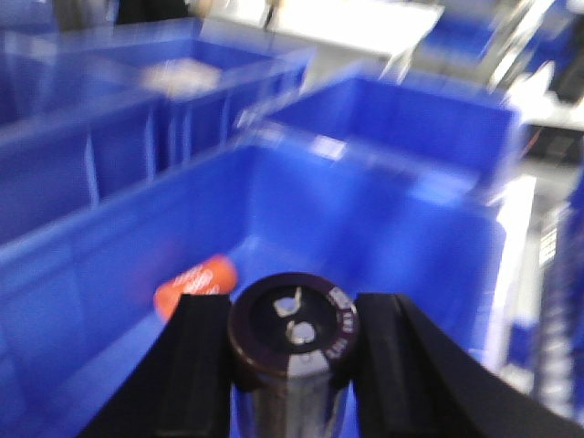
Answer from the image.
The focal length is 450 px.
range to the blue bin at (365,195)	53 cm
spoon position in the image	not in the image
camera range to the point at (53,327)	36 cm
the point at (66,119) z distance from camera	49 cm
